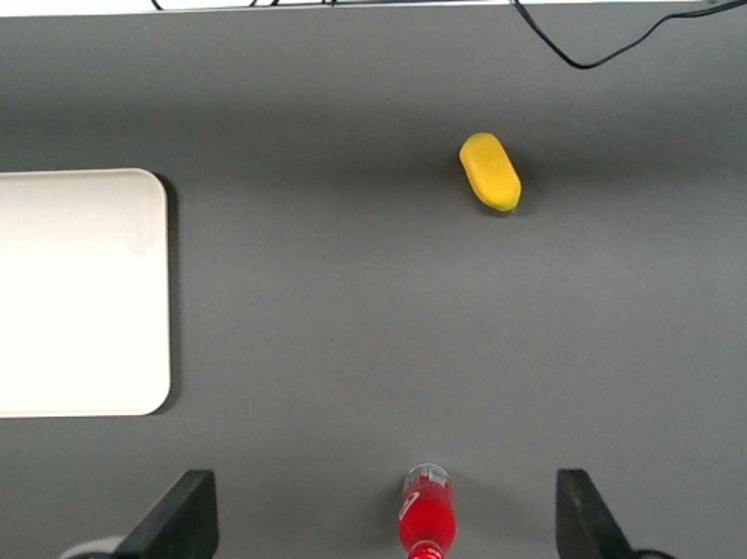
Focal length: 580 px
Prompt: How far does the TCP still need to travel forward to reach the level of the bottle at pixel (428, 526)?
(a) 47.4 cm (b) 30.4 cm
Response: (b)

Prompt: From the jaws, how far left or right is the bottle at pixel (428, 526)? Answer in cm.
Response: right by 1.8 cm

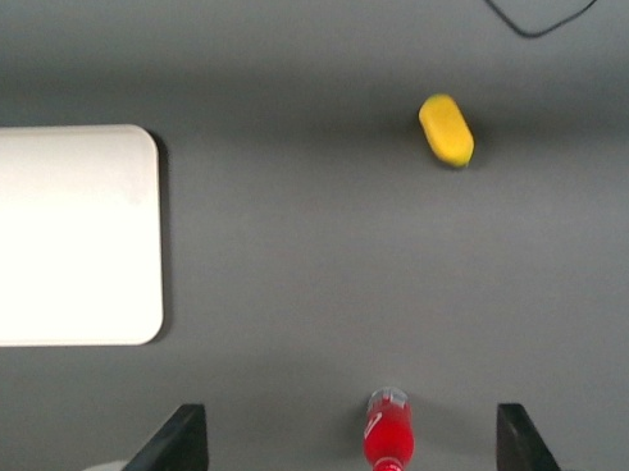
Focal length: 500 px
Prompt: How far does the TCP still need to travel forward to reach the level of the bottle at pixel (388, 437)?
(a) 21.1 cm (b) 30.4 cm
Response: (b)

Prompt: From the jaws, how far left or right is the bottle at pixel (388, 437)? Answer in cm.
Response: right by 1.9 cm

